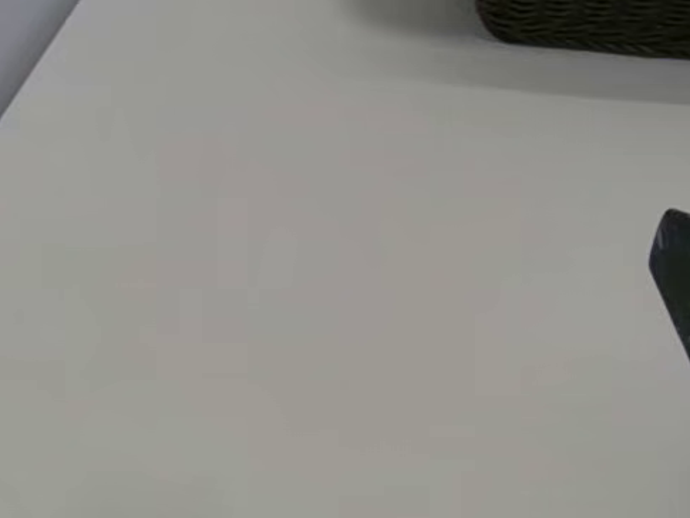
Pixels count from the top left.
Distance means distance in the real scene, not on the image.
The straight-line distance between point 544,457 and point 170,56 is 12.5 inches.
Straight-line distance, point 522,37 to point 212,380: 11.7 inches.
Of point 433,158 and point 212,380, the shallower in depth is point 212,380.
